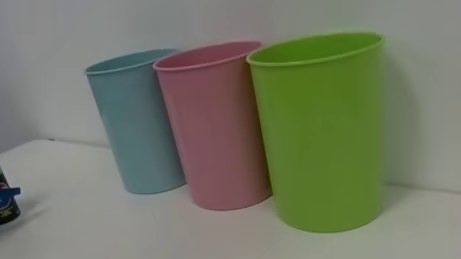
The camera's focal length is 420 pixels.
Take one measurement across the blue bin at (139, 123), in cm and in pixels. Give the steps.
Real size: about 25.1 cm
Edge pixels: (129, 55), (154, 194)
Apparent size = sqrt((154 - 129)^2 + (194 - 55)^2) = 141 px
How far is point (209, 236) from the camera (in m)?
0.58
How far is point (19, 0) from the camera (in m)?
0.89
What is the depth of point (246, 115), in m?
0.55
